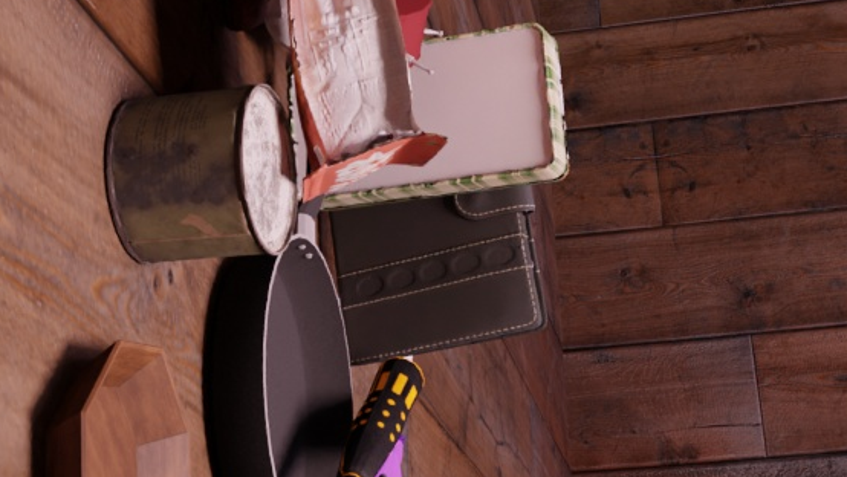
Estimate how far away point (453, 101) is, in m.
1.011
